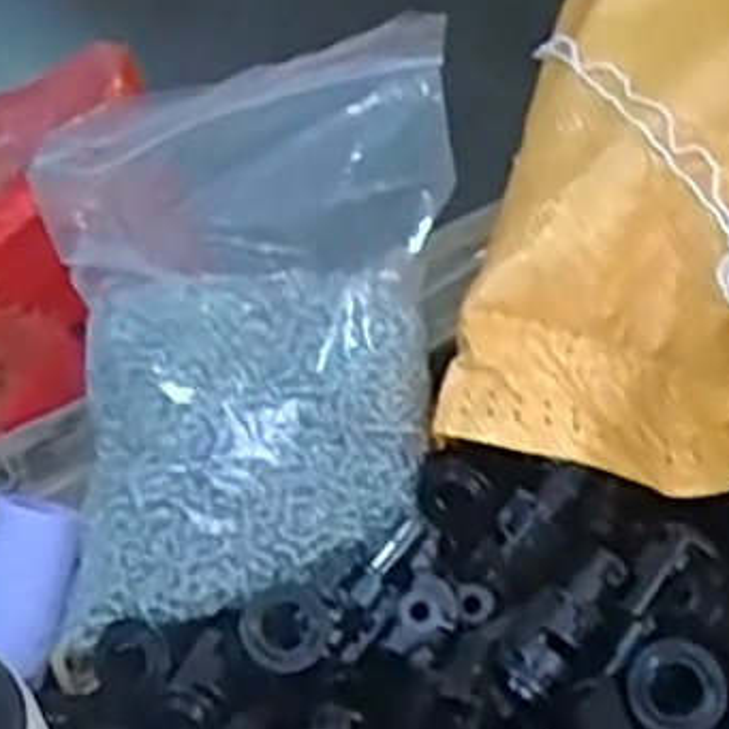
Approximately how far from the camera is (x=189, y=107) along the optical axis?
0.41m

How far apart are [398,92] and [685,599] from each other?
0.680 feet

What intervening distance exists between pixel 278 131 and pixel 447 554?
0.16 m

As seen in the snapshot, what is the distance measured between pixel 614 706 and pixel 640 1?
0.767 ft

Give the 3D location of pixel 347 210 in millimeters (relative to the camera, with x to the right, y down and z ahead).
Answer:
(-6, -56, 462)

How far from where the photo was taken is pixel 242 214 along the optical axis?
456 mm

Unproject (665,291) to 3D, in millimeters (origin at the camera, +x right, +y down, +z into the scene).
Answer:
(103, -25, 434)

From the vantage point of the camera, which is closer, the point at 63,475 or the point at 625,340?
the point at 625,340

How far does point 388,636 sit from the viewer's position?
0.41 m

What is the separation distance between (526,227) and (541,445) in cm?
7.3

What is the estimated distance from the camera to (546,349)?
1.399 ft

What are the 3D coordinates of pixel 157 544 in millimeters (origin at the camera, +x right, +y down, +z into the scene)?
(-66, 58, 415)

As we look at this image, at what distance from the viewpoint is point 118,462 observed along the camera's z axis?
43.0cm

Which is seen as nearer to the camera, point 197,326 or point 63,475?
point 197,326

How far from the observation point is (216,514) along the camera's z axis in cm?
41.2

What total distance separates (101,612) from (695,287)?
228 millimetres

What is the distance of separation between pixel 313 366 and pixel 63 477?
123 mm

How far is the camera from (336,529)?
42.2 centimetres

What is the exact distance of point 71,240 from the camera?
0.42 meters

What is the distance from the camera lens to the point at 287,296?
1.404 ft
